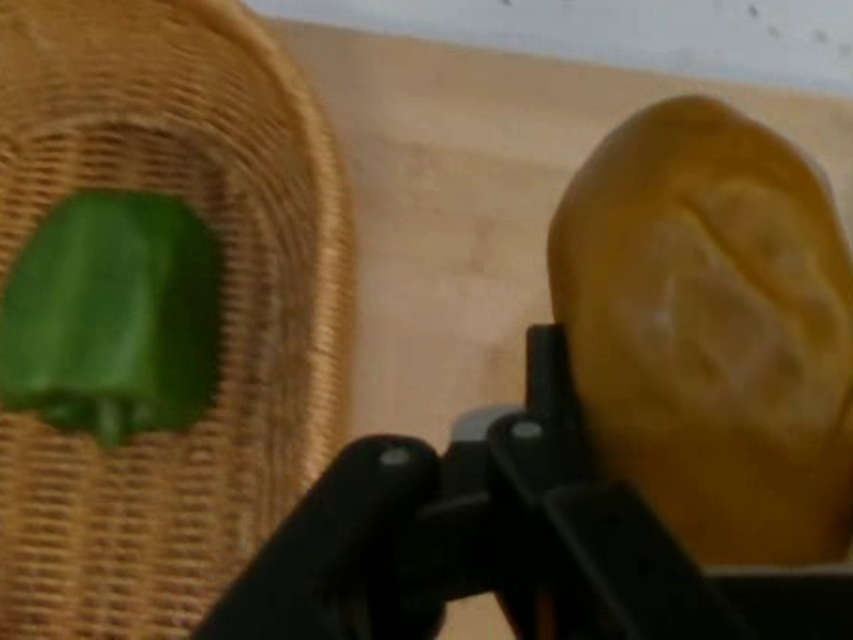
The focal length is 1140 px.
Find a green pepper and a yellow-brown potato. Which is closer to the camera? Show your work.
Green pepper: at (110, 319), depth ~ 37.5 cm
Yellow-brown potato: at (712, 326), depth ~ 14.6 cm
Compare the depths: 14.6 < 37.5
Closer: yellow-brown potato
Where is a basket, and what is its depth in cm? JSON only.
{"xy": [55, 21], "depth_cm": 45.0}
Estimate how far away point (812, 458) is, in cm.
14.4
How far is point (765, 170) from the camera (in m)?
0.156
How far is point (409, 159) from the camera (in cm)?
45.3
